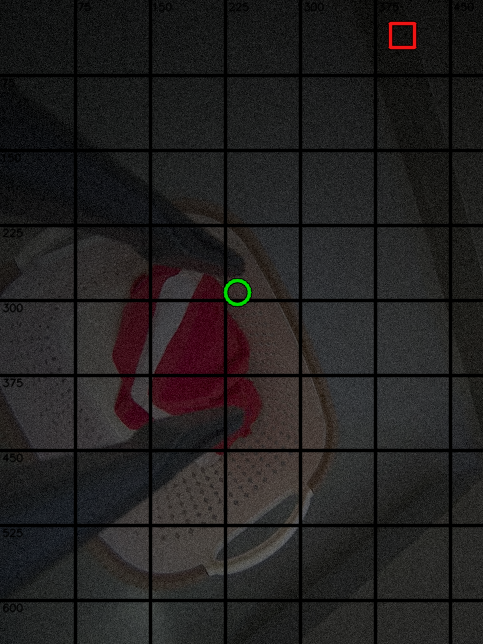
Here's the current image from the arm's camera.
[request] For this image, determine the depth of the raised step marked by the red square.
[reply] 17.0 inches
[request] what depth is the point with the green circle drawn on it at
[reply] 13.0 inches
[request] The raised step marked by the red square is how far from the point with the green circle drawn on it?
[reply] 17.4 inches
